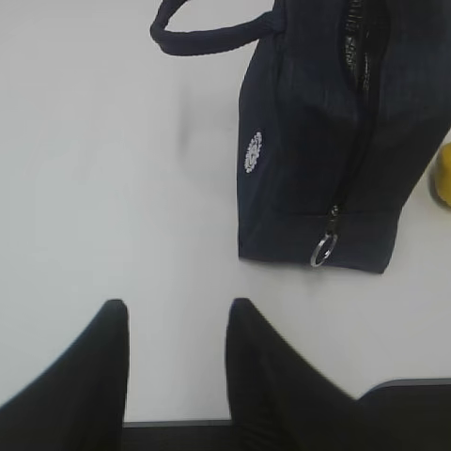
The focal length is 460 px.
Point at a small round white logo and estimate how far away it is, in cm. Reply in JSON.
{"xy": [253, 153], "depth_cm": 39.9}
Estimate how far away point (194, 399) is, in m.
0.344
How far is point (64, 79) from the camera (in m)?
0.598
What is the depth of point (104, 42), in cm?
64.2
